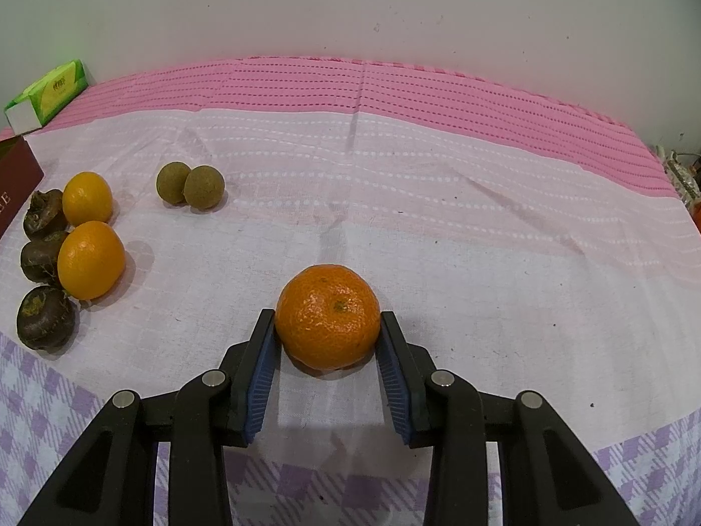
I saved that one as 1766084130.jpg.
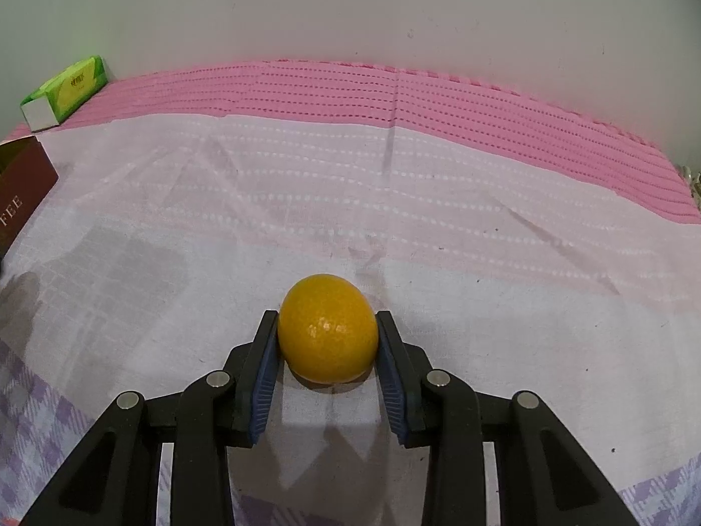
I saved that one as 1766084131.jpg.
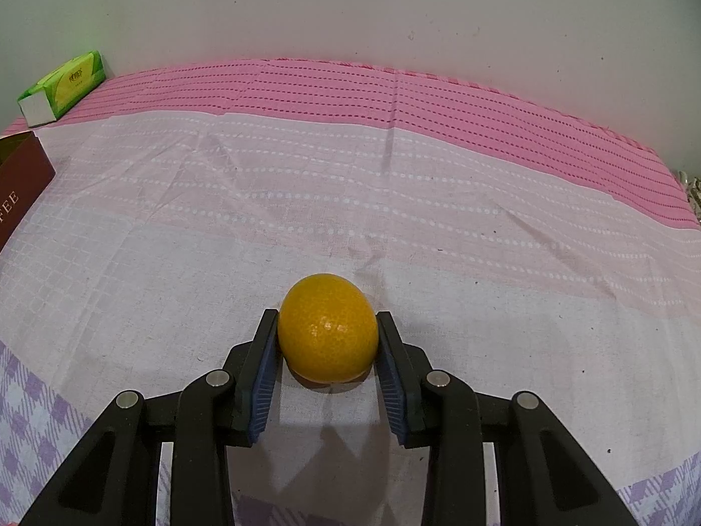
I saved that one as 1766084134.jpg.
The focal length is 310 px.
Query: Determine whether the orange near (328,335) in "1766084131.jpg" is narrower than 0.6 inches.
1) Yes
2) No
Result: 2) No
